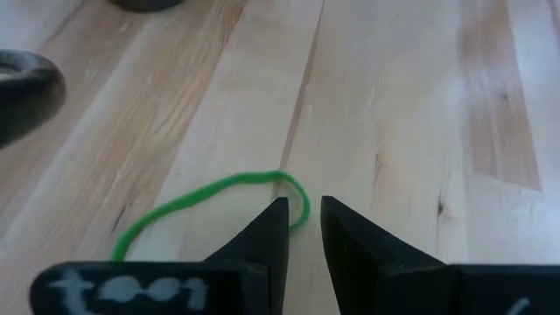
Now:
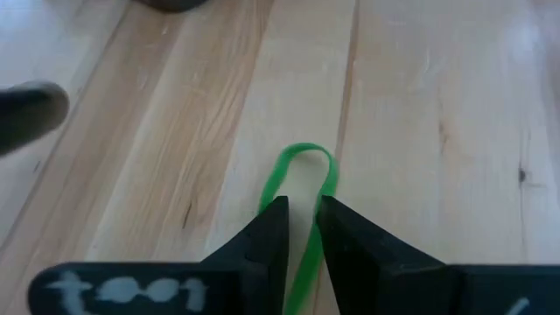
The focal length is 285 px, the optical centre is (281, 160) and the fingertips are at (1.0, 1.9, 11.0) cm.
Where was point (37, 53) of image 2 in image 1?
out of view
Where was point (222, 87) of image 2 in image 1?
[175, 93]
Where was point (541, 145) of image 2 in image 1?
[457, 183]
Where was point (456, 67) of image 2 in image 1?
[395, 107]
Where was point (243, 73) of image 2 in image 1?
[198, 83]
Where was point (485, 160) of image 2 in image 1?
[411, 190]
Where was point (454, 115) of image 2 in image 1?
[389, 147]
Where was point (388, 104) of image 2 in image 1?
[333, 129]
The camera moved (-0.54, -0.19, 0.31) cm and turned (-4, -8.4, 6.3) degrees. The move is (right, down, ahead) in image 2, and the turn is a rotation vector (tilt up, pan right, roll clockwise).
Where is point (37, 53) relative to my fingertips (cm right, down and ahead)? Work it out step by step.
Same point in image 1: out of view, so can't triangulate
Depth by eye ≈ 12.7 cm
Right of the camera ≈ -11.1 cm
Down from the camera ≈ -4.8 cm
From the fingertips = (right, down, depth) − fingertips = (-11.1, -4.8, 12.7) − (1.0, 1.9, 11.0) = (-12.1, -6.7, 1.7) cm
Would closing now pinch that exact spot? no
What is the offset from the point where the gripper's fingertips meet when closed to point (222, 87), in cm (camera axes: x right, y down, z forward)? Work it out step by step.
Same point in image 1: (175, 93)
Lens distortion: small
Without the rotation = (175, 93) rotated by (4, 8.4, -6.3) degrees = (211, 85)
Disparity in x = 211 − 222 = -11 px
Pixels from centre = 211 − 281 = -70 px
Depth = (focal length × move right − pixels from centre × move ahead) / disparity = (285 × (-0.54) − (-70) × 0.31) / (-11) = (-153.9 − (-21.7)) / (-11) = -132.2 / (-11) = 12.0 cm
Right of the camera = (x − centre x) × depth / focal length = (222 − 281) × 12.0 / 285 = -2.5 cm
Down from the camera = (y − centre y) × depth / focal length = (87 − 160) × 12.0 / 285 = -3.1 cm
From the fingertips = (right, down, depth) − fingertips = (-2.5, -3.1, 12.0) − (1.0, 1.9, 11.0) = (-3.5, -5.0, 1.0) cm
Would closing now pinch that exact spot? no
